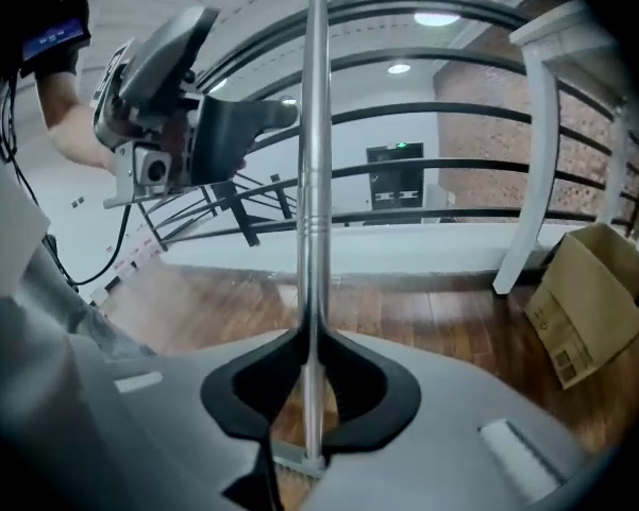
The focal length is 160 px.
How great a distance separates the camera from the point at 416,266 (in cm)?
53.6

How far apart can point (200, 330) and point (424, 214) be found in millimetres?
933

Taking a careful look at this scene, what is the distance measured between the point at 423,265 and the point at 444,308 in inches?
7.01

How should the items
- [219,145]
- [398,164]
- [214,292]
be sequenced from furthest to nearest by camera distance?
[214,292], [398,164], [219,145]

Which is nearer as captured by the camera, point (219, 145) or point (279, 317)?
point (219, 145)

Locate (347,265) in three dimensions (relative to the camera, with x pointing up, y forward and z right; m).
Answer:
(-0.038, 0.627, 0.109)

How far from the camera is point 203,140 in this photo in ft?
0.320

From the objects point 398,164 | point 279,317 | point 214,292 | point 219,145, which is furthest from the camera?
point 214,292

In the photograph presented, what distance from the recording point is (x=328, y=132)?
9.6 centimetres

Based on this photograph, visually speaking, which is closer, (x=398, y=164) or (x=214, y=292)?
(x=398, y=164)

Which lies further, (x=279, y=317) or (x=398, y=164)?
(x=279, y=317)

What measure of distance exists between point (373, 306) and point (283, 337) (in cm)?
44.9

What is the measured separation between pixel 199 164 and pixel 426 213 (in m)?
0.604

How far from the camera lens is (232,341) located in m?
0.461

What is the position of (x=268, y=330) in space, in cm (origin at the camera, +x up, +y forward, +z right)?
(-24.6, 48.0, -16.5)

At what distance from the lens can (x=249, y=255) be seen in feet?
2.509

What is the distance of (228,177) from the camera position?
126 mm

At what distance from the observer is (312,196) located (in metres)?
0.096

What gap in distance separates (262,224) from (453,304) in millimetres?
770

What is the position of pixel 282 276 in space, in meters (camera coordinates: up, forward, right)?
(-0.093, 0.687, -0.163)

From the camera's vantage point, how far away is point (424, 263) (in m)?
0.523

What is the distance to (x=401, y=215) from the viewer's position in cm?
51.1

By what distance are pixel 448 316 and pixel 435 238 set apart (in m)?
0.288
